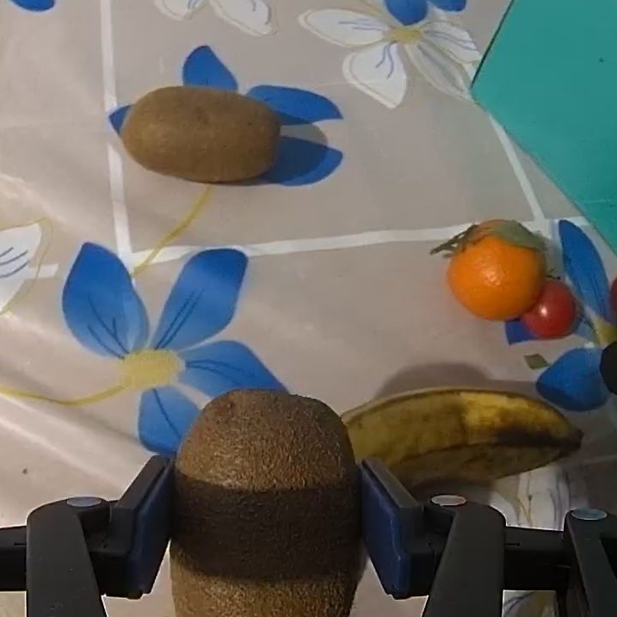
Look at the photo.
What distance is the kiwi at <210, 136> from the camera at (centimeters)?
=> Looks like 25 centimeters.
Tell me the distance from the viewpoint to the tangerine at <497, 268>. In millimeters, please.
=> 242 millimeters.
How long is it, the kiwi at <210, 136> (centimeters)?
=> I'd guess 7 centimeters.
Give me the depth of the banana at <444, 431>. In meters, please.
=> Approximately 0.21 meters.
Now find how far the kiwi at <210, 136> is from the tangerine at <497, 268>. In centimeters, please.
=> My estimate is 13 centimeters.
